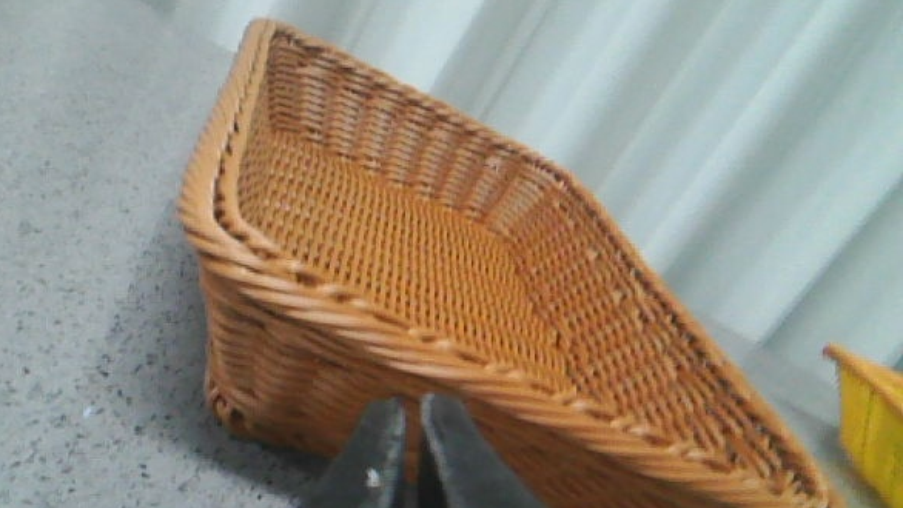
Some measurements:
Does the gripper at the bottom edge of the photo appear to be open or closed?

The gripper appears to be closed or very nearly closed.

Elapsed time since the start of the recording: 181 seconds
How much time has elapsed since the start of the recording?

The elapsed time since the start of the recording is 181 seconds.

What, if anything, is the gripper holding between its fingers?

Nothing

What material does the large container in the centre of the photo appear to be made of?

Woven wicker or rattan-like strands

Is the brown wicker basket near column 426, row 265 found on the right side of the jaws from the camera's view? (yes/no)

yes

